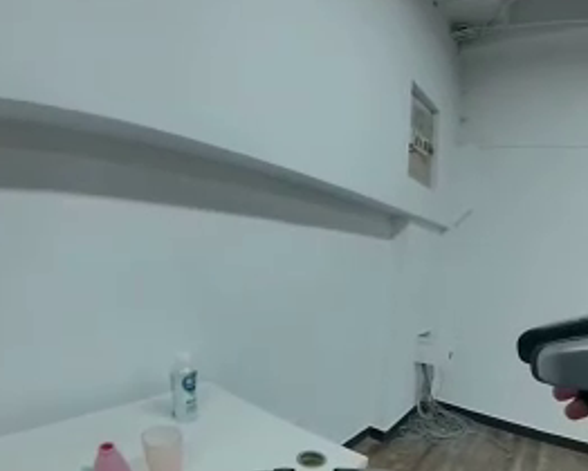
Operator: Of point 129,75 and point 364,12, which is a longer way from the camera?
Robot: point 364,12
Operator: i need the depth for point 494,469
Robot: 155.9 centimeters
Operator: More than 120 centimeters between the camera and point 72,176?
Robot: no
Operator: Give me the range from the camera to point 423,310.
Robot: 237.5 centimeters
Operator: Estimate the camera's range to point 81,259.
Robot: 80.8 centimeters
